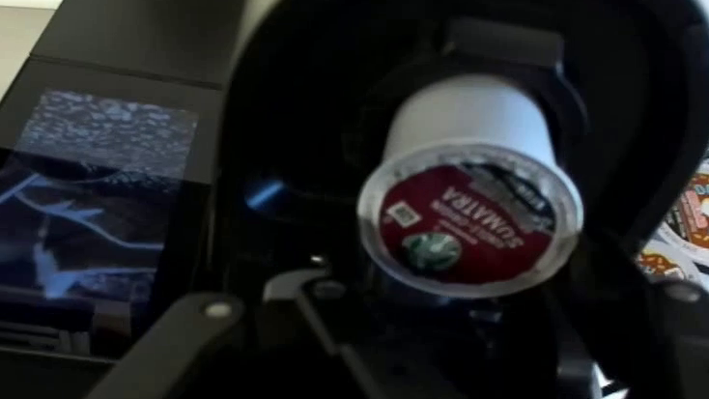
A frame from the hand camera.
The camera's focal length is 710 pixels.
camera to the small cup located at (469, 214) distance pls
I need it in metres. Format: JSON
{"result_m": 0.144}
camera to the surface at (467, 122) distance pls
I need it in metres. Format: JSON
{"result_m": 0.140}
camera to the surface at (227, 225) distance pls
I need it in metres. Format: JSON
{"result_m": 0.193}
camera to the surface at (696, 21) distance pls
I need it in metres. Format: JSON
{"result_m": 0.149}
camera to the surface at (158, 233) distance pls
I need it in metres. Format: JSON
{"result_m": 0.216}
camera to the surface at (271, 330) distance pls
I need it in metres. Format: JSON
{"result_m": 0.122}
